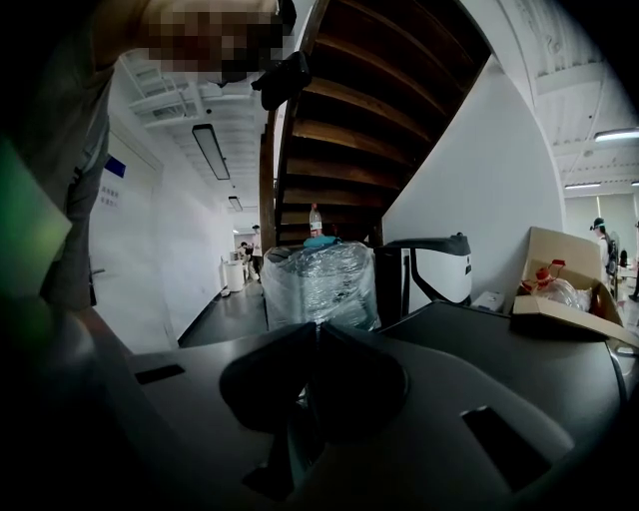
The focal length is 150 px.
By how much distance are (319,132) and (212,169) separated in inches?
72.31

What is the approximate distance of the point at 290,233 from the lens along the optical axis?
5.553 feet

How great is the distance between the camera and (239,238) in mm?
4622

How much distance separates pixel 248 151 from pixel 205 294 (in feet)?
8.98

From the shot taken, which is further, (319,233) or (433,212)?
(433,212)

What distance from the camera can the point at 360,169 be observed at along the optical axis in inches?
47.57

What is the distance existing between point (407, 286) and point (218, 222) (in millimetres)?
4384

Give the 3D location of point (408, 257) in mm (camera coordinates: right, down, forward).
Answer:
(596, 48, 915)

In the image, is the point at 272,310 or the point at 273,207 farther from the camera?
the point at 273,207

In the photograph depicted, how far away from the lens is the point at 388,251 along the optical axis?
3.511 ft

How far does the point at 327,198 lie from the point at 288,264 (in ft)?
3.15

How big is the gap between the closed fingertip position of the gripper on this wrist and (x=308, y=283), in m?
0.49

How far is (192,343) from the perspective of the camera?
1.42 meters

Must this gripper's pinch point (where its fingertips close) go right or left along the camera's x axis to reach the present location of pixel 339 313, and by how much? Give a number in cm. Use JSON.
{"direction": "right", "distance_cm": 9.7}

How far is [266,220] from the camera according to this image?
4.695 ft

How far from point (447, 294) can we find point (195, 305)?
320.7cm

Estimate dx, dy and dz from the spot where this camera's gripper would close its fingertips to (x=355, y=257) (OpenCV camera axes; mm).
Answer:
(175, -21, 564)

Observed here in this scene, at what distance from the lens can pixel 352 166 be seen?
46.48 inches

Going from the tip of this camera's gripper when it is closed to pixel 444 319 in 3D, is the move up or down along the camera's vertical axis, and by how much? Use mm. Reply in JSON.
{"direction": "down", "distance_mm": 147}

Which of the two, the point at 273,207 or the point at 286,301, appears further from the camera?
the point at 273,207

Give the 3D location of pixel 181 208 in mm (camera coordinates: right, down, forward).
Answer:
(-2071, -644, 1761)

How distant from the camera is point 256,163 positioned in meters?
2.36

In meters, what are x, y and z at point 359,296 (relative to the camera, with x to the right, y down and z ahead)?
(0.187, 0.210, 0.659)

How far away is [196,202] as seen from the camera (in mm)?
2273

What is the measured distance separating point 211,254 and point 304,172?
3215mm

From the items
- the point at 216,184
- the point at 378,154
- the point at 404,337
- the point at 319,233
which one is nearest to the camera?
the point at 404,337

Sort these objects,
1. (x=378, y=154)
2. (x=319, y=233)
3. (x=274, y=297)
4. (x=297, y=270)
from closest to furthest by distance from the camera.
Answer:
(x=297, y=270)
(x=274, y=297)
(x=319, y=233)
(x=378, y=154)
